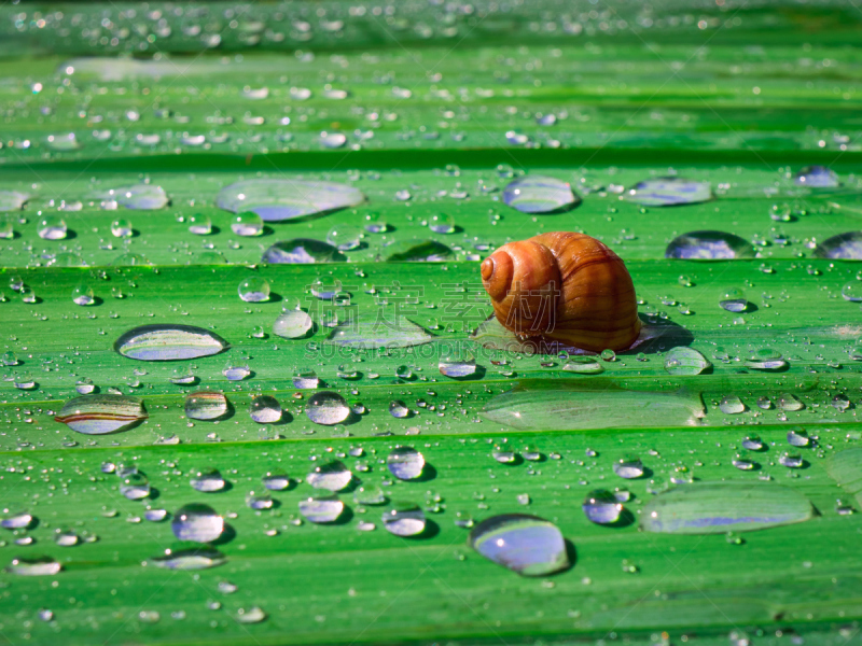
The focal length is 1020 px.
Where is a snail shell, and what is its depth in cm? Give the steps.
Pixel: (564, 291)
Opposite edges: (482, 264), (639, 319)
Size in pixels = √((639 - 482)² + (319 - 264)²) = 166 px
True size ≈ 1.9 cm
Distance = focal length · true size / size in pixels = 1020 · 1.9 / 166 = 11.7 cm
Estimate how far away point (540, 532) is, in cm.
9.8
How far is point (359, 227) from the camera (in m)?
0.14
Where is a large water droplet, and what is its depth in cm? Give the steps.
Pixel: (591, 408)
Opposite edges: (485, 406), (703, 408)
Size in pixels = √((703 - 485)² + (408 - 406)²) = 218 px
True size ≈ 2.4 cm
Distance = focal length · true size / size in pixels = 1020 · 2.4 / 218 = 11.2 cm
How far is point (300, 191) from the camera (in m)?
0.14
